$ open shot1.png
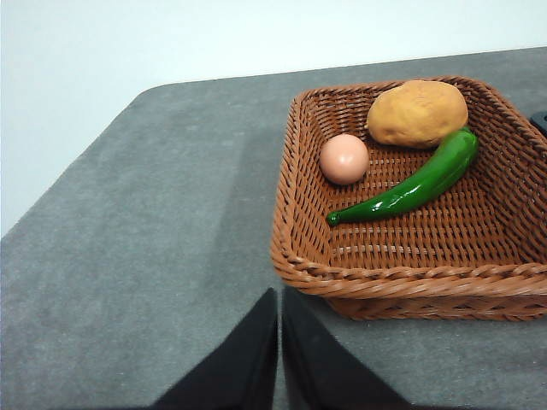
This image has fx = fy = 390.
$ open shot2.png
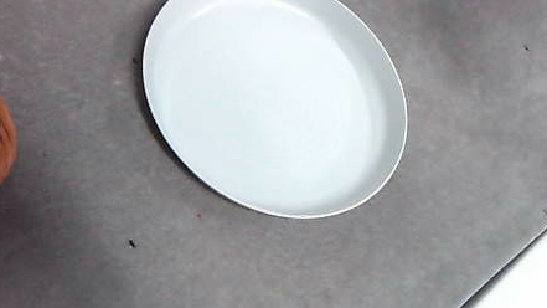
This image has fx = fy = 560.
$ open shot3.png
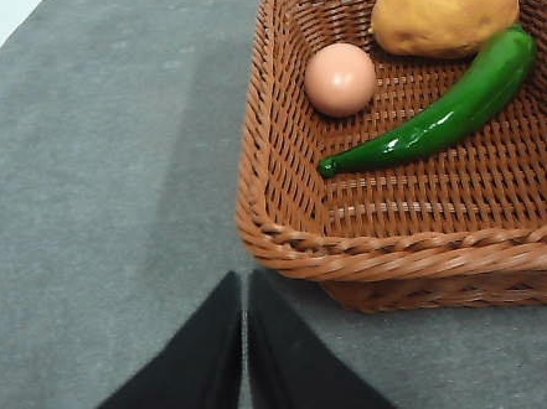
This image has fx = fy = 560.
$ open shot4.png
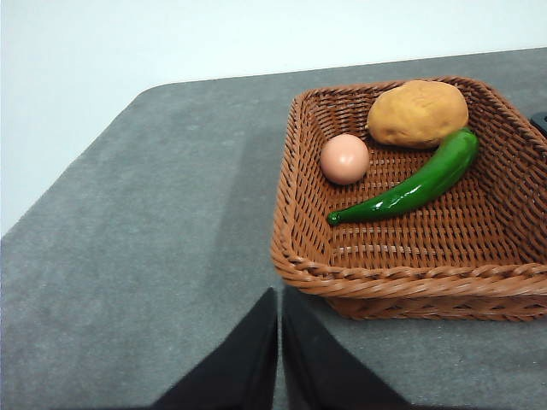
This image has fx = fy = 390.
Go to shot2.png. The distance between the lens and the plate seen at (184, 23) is 38.1 cm.
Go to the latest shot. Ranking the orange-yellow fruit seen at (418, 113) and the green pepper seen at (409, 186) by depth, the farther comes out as the orange-yellow fruit.
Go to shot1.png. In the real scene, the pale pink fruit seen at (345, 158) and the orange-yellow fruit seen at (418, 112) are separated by 8.7 cm, point to point.
